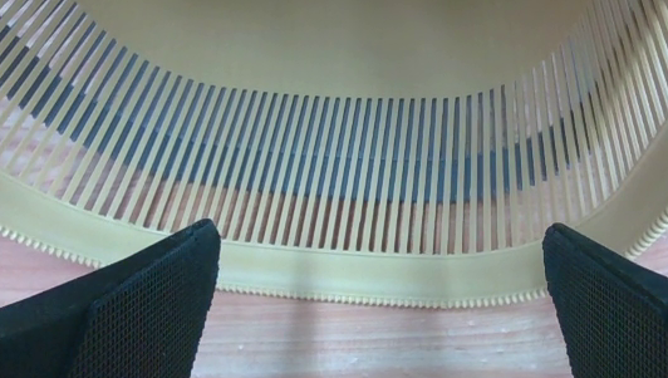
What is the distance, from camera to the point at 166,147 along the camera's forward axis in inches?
10.37

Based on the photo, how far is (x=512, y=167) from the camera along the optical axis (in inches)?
8.90

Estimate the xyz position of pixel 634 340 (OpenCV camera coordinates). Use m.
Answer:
(0.054, 0.028, 0.094)

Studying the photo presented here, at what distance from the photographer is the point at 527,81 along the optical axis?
0.799ft

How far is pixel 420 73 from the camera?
27.3 cm

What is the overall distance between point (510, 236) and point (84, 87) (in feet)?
0.652

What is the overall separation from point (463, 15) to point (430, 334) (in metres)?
0.167

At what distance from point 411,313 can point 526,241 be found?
0.183ft

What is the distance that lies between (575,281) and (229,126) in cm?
18.9

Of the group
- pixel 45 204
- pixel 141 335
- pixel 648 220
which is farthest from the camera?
pixel 45 204

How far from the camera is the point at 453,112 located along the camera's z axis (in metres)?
0.259

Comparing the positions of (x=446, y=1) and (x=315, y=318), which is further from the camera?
(x=446, y=1)

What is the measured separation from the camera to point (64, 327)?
0.084 metres

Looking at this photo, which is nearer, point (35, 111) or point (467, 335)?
point (467, 335)

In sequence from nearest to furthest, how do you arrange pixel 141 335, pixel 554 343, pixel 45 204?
pixel 141 335, pixel 554 343, pixel 45 204

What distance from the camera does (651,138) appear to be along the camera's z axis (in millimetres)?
143

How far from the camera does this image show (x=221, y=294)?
240mm

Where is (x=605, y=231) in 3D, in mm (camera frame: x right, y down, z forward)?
(87, 14, 166)

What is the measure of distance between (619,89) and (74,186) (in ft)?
0.717

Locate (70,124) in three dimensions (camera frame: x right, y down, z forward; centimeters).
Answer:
(-11.5, -2.8, 24.8)

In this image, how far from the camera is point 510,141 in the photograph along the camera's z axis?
0.234m

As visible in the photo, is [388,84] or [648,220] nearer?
[648,220]

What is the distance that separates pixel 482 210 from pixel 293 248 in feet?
0.273
